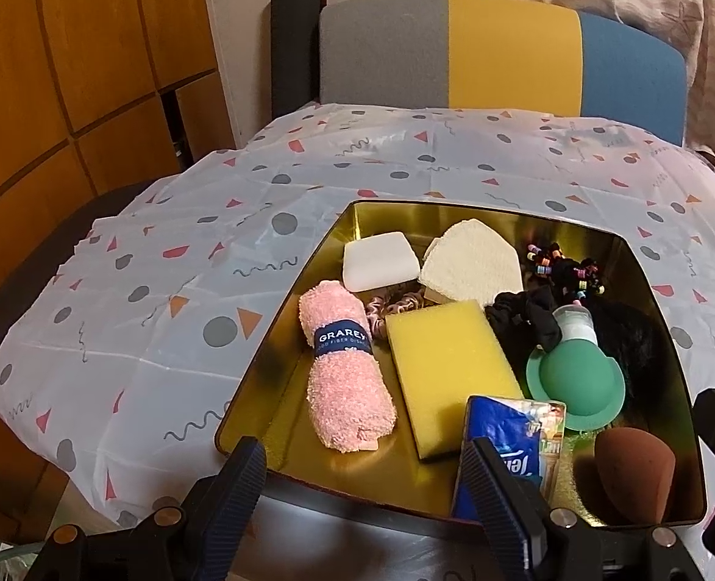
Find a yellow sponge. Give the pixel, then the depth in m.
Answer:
(449,367), 0.221 m

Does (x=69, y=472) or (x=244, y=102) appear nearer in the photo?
(x=69, y=472)

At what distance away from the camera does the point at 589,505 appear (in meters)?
0.167

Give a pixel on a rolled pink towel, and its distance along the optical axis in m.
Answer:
(344, 367), 0.218 m

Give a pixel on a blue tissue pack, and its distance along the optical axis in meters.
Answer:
(513,440), 0.159 meters

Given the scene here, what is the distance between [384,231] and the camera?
1.245 feet

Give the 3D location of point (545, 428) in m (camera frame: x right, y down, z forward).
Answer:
(0.093, 0.065, 0.158)

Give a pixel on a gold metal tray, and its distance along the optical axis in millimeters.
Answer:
(281, 367), 250 millimeters

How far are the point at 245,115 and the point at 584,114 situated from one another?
1.249 metres

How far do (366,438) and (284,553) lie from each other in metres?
0.087

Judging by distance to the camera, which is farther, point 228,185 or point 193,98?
point 193,98

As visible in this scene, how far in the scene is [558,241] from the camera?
32.6 centimetres

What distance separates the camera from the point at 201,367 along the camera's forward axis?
278 millimetres

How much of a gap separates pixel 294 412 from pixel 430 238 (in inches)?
8.56

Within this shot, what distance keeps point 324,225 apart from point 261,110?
3.981 ft

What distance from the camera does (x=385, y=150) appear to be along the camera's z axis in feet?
2.047

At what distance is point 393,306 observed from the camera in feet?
0.925

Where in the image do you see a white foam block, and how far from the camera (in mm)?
(377, 269), 285 mm

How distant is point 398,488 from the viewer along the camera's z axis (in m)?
0.196

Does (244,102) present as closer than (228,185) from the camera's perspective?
No

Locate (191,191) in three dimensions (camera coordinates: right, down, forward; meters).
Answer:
(-0.273, -0.172, 0.567)

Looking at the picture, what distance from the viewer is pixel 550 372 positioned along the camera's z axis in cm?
21.5

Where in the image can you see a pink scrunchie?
(394, 303)
